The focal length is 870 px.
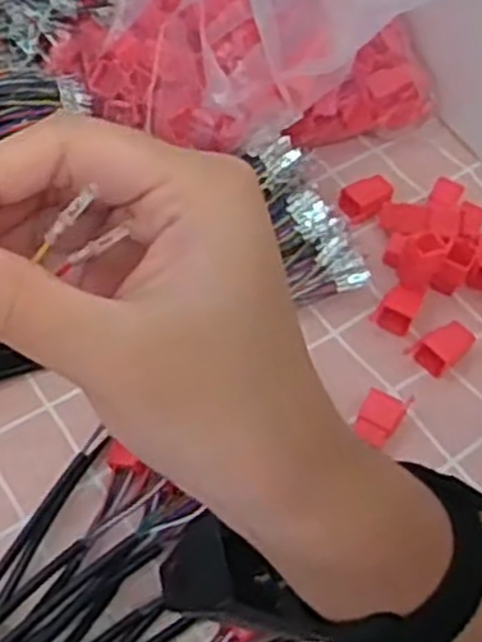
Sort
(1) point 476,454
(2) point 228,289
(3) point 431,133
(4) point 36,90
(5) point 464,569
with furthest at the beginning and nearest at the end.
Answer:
(3) point 431,133
(4) point 36,90
(1) point 476,454
(5) point 464,569
(2) point 228,289

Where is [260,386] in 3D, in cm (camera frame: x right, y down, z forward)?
(0.4, 1.5, 20.1)

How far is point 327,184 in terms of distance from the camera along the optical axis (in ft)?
1.83

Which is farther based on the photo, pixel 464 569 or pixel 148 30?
pixel 148 30

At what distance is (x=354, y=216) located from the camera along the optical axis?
1.758ft

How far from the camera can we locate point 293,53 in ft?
1.53

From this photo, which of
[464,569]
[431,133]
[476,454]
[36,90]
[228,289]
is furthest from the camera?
[431,133]

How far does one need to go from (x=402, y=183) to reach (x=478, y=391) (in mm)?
155

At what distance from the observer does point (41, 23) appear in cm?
55.0

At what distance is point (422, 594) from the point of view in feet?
0.86

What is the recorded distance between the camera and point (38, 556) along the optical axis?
0.41 meters

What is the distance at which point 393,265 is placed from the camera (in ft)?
1.69

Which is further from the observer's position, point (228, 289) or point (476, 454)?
point (476, 454)

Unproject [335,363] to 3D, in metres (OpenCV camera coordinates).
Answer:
(0.052, 0.023, 0.488)

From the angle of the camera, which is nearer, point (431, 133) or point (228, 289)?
point (228, 289)

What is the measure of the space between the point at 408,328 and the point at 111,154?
1.108 ft

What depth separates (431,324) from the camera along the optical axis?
1.663 ft

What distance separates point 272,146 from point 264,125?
0.02 meters

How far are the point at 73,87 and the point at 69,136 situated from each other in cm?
34.6

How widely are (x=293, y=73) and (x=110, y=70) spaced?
4.67 inches

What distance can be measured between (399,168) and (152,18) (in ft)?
0.61

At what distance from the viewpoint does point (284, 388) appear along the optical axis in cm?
20.6

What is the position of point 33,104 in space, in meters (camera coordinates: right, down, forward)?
(-0.123, -0.129, 0.506)
